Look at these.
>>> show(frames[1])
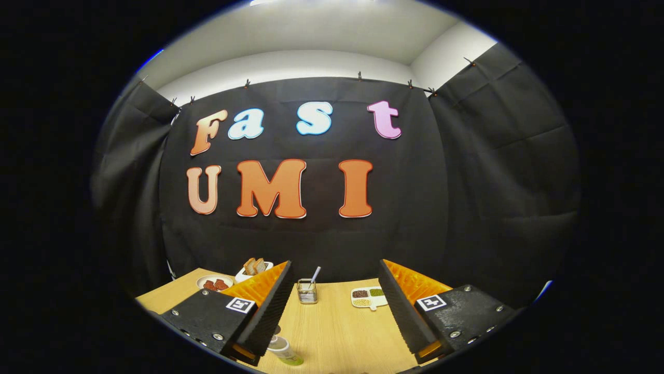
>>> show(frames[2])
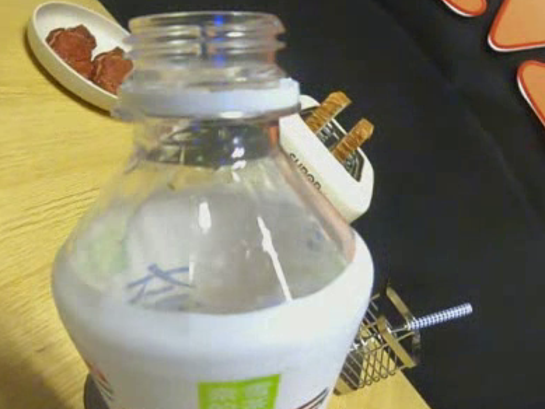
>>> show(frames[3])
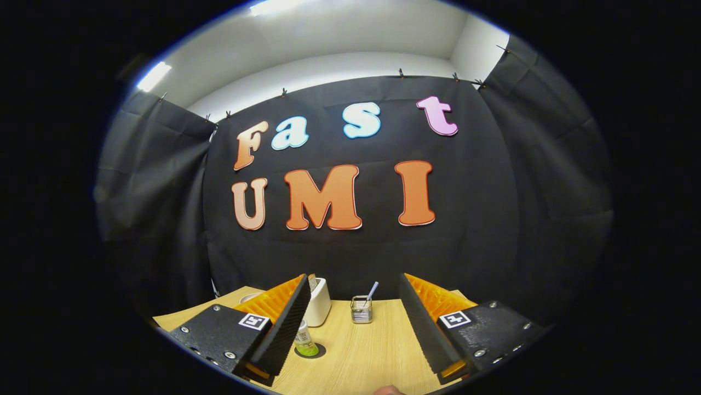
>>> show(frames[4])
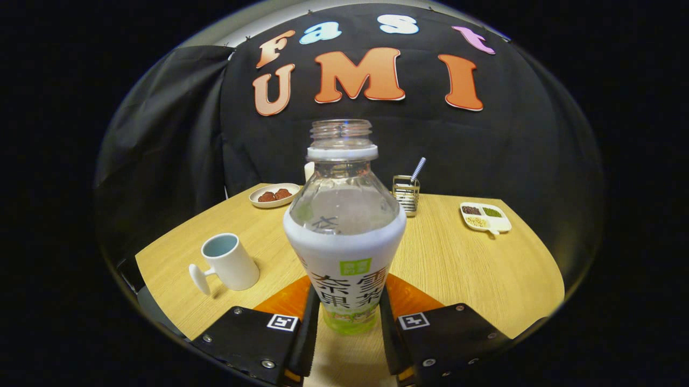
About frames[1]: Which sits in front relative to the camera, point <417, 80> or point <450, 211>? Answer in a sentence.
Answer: Point <450, 211> is nearer the lens.
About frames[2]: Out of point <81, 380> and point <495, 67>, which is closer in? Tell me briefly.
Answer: Point <81, 380>, by the look of it.
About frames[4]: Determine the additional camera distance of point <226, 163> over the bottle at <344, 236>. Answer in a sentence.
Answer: My estimate is 82.6 cm.
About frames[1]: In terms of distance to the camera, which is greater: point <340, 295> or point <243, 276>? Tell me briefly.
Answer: Point <340, 295>.
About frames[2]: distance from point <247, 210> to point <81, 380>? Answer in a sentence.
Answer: I get 22.3 cm.
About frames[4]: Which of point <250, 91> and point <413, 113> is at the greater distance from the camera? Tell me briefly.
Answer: Point <250, 91>.
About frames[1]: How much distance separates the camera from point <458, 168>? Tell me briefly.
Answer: Looks like 78.1 cm.
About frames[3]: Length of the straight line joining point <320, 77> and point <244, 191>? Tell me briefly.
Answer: Around 108.9 cm, point to point.
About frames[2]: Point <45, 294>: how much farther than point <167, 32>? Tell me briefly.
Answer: Close to 18.9 cm.
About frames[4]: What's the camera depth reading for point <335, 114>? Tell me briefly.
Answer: Somewhere near 59.5 cm.
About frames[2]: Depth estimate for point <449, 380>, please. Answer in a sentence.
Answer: That's 63.0 cm.
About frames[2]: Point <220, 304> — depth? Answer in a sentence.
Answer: I'd say 6.5 cm.
